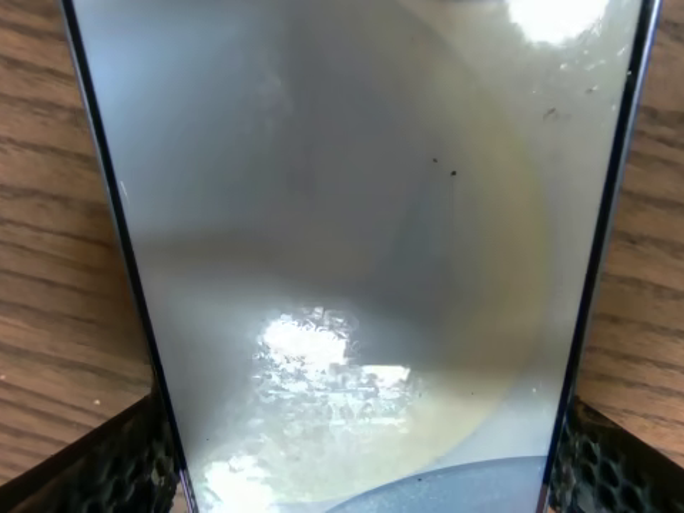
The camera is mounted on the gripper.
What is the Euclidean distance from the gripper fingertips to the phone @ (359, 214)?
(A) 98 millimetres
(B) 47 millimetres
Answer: (B) 47 millimetres
